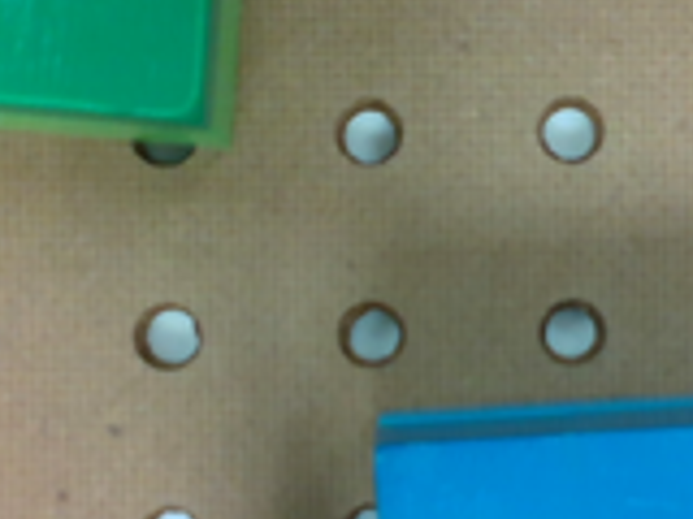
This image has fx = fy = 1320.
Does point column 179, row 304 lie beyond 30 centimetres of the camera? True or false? False
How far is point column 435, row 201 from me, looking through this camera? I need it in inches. 6.5 inches
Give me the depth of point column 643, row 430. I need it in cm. 13.6 centimetres
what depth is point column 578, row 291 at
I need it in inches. 6.5 inches
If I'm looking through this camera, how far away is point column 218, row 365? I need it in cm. 16.6 centimetres
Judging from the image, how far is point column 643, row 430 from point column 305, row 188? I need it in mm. 54 millimetres
